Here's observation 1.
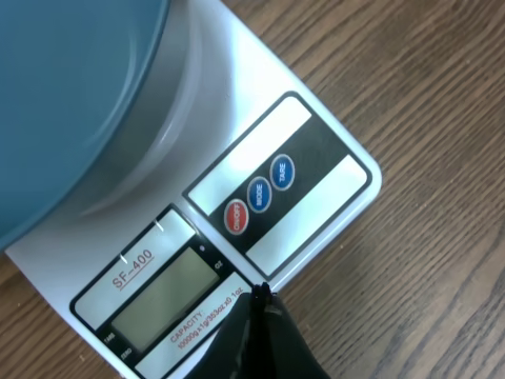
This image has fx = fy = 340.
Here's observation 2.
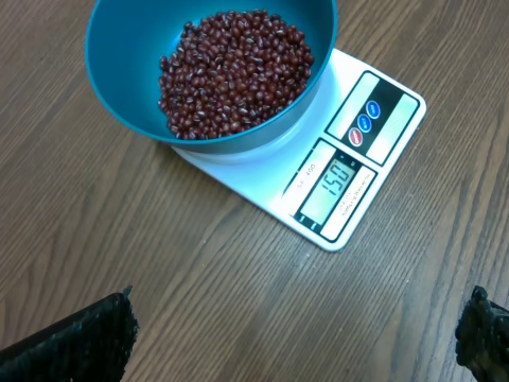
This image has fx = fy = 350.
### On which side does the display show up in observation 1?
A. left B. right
A.

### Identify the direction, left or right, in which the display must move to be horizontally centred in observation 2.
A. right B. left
B.

